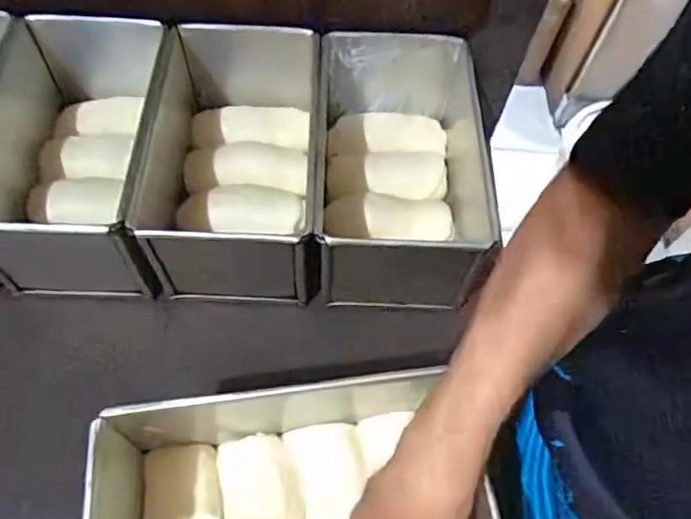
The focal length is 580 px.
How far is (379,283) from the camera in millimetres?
588

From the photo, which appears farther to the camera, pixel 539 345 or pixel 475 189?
pixel 475 189

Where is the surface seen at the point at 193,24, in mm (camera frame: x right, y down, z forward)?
(-155, -240, 586)

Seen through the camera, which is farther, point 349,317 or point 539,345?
point 349,317

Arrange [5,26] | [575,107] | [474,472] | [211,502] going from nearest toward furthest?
[474,472] < [211,502] < [5,26] < [575,107]

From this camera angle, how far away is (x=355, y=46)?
2.007 feet

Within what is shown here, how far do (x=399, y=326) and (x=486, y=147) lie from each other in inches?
8.98

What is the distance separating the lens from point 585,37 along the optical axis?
58.25 inches

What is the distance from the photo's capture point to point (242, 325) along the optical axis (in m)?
0.584

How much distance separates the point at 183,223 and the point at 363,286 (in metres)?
0.199

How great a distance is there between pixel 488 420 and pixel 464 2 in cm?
41.5

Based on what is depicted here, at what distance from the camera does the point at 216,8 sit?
57.7 centimetres

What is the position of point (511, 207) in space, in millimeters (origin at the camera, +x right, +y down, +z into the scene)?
(447, -140, 1551)

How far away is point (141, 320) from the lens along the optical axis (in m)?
0.575

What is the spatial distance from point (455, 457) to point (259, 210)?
33.8cm

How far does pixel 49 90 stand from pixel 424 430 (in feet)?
1.777

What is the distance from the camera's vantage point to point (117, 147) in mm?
620

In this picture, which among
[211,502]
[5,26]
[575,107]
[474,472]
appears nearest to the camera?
[474,472]

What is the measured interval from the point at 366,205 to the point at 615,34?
120.9 cm

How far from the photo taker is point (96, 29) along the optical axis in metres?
0.588

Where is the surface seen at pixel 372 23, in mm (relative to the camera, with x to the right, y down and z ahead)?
(27, -243, 591)

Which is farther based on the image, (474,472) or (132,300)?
(132,300)

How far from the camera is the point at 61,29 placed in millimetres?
584
